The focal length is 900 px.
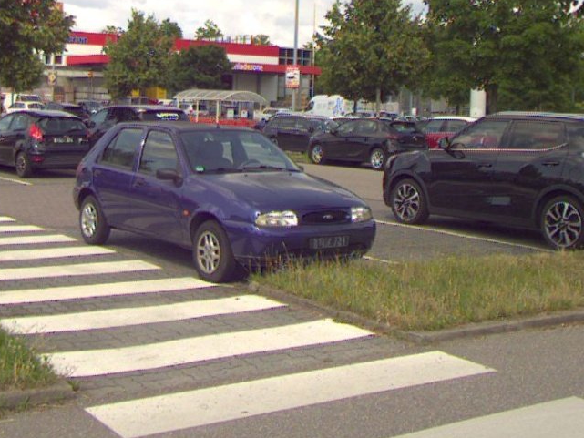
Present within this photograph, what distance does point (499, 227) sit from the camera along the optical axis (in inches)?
489

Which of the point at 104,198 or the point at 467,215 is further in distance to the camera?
the point at 467,215

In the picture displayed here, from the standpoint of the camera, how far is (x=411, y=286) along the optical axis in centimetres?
725

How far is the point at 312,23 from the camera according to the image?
100ft

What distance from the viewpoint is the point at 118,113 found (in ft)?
31.8

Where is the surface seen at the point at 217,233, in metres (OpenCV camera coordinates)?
(-0.67, 0.12, 7.95)

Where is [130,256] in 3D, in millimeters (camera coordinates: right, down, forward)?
(-1607, 357, 8841)

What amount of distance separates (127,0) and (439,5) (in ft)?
56.5

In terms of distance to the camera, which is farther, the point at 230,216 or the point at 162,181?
the point at 162,181

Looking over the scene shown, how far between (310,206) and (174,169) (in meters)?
1.37

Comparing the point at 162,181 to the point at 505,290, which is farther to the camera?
the point at 162,181

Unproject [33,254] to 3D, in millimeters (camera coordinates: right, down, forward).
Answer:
(-2549, 344, 8655)

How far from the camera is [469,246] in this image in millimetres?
10493

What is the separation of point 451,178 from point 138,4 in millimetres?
34946

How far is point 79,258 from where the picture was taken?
8.62 meters

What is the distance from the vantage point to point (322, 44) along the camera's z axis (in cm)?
3030

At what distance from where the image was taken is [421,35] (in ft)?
114

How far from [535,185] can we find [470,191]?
101cm

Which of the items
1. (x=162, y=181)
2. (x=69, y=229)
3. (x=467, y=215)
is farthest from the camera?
(x=467, y=215)

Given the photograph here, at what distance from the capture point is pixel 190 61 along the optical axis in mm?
65396

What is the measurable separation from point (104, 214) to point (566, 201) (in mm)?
5386

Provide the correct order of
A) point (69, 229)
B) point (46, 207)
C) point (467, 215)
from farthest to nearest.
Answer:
point (467, 215) > point (46, 207) > point (69, 229)

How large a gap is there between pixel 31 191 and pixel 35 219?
348 centimetres
